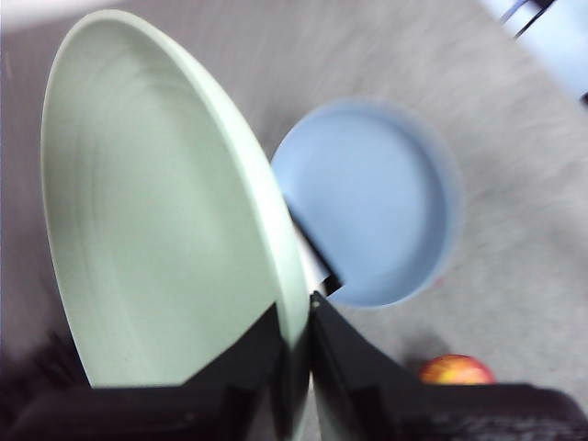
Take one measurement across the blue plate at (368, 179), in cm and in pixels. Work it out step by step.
True span ≈ 18.8 cm
Edges: (334, 103), (418, 289)
Apparent span = √((418 - 334)² + (289 - 103)²) = 204 px
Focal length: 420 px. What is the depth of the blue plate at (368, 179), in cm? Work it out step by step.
Distance = focal length × true span / apparent span = 420 × 18.8 / 204 = 38.7 cm
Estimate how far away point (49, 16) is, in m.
0.50
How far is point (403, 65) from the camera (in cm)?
64.6
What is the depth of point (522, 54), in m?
0.74
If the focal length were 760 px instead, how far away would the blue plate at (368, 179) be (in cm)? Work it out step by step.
Distance = focal length × true span / apparent span = 760 × 18.8 / 204 = 70.0 cm
